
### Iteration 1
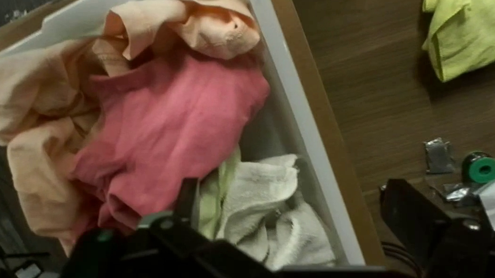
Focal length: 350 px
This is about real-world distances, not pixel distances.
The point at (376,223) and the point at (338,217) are 450 mm apart.
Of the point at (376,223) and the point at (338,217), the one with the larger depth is the point at (376,223).
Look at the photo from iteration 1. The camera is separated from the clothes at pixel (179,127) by 283 mm.

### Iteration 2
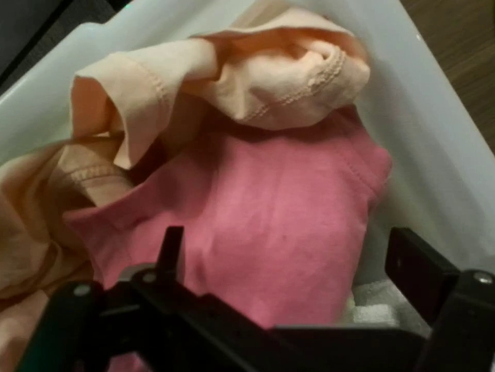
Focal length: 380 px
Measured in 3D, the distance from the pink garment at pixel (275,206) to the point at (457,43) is 427 mm.
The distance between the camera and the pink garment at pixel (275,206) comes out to 163 mm.
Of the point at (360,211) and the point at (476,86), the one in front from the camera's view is the point at (360,211).
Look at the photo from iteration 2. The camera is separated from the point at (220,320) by 88 mm.
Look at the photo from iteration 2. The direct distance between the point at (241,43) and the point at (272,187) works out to 61 mm.
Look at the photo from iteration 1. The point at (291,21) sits 333 mm from the camera.
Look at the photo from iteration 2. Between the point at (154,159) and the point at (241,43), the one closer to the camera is the point at (241,43).
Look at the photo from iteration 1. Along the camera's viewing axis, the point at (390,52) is 594 mm out.
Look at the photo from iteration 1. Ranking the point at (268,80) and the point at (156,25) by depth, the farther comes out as the point at (268,80).
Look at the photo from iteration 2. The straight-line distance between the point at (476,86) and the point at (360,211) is 406 mm.
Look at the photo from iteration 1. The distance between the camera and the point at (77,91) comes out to 304 mm.
